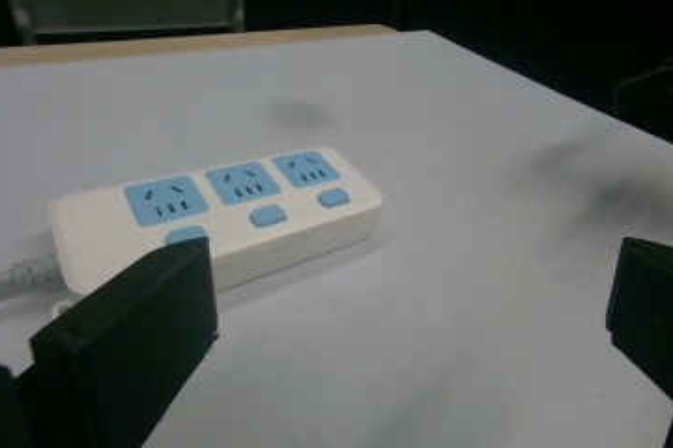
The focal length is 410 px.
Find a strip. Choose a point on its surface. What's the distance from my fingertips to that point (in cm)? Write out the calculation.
Where the fingertips would meet: at (408, 251), depth: about 11.4 cm
Strip: at (215, 215), depth: about 21.4 cm
Ahead = object depth - fingertip depth = 21.4 - 11.4 = 10.0 cm
Right of the fingertips: about -9.3 cm
Down from the fingertips: about -1.2 cm
Straight-line distance = sqrt(ahead^2 + right^2 + down^2) = sqrt(10.0^2 + (-9.3)^2 + (-1.2)^2) = 13.7 cm
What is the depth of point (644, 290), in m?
0.074
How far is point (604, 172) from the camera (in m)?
0.409
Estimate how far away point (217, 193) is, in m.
0.226
